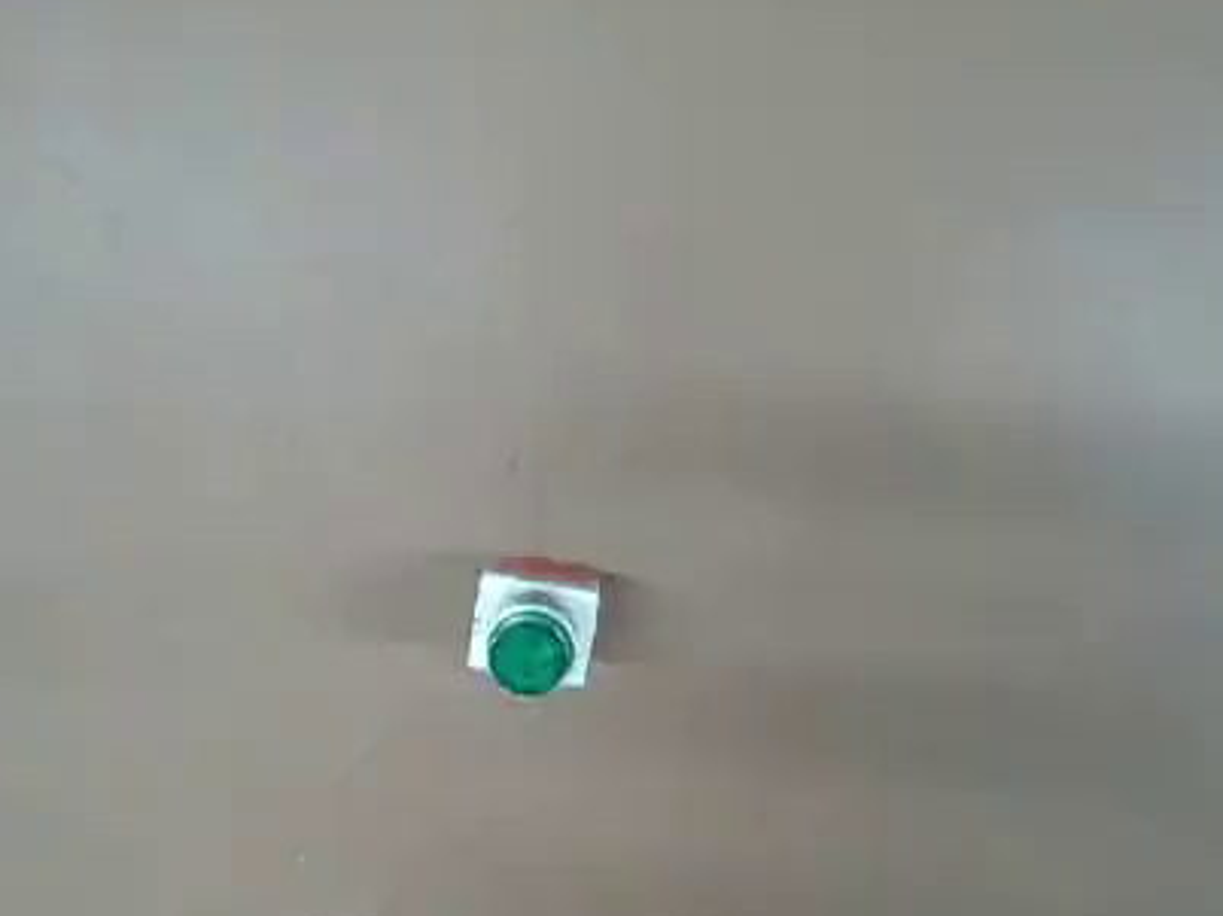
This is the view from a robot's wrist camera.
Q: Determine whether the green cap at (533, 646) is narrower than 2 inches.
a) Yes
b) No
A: a
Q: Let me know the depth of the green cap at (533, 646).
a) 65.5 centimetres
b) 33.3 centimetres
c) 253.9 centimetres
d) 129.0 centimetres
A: b
